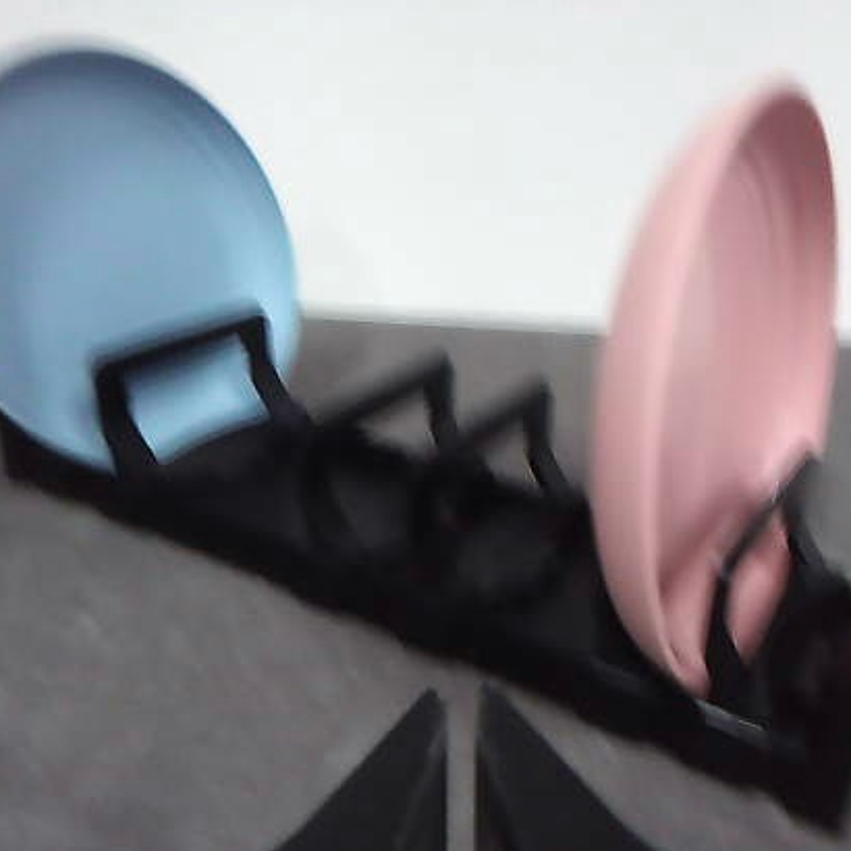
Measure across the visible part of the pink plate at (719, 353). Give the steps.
Physical size ~ 16.8 cm
Edges: (676, 675), (752, 96)
Size in the image = sqrt((752 - 676)**2 + (675 - 96)**2) = 584 px
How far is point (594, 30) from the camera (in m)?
0.628
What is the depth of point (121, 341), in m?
0.455
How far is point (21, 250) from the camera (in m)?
0.421
